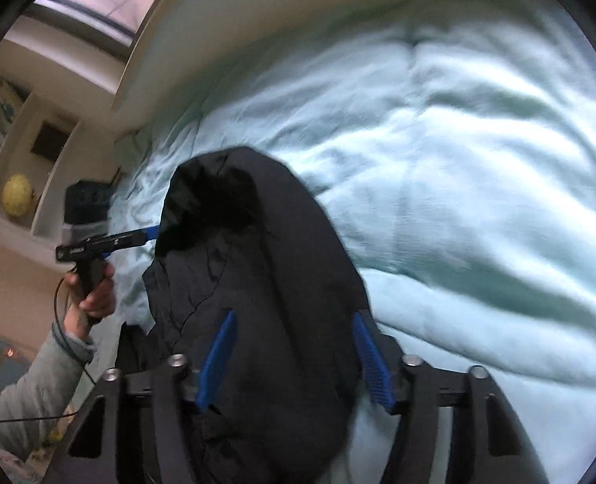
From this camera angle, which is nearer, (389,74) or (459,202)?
(459,202)

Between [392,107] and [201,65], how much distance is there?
1.508ft

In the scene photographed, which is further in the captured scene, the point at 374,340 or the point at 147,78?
the point at 147,78

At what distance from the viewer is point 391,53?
15.5cm

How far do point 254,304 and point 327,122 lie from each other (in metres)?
0.157

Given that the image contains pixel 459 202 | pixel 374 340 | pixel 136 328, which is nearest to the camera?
pixel 374 340

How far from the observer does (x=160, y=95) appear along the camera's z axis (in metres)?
0.508

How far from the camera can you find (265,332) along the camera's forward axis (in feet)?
0.513

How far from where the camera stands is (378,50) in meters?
0.162

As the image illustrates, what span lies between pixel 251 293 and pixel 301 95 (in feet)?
0.617

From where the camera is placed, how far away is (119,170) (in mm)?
875

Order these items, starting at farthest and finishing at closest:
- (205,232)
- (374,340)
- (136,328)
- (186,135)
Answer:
(186,135)
(136,328)
(205,232)
(374,340)

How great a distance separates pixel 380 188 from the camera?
14.3 cm

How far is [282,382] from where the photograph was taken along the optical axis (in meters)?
0.135

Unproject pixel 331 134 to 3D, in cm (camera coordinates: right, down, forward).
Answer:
(2.7, -8.7, 18.3)

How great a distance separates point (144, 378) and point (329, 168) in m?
0.171

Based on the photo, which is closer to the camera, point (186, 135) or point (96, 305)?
point (96, 305)

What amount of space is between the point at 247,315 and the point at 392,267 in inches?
4.17

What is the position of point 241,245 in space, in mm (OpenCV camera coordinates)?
(-46, 3, 198)

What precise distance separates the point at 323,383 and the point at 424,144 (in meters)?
0.161

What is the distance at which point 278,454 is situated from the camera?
112 millimetres

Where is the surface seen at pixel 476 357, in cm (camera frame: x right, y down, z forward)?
(8.2, 5.1, 7.8)

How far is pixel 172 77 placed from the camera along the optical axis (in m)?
0.431
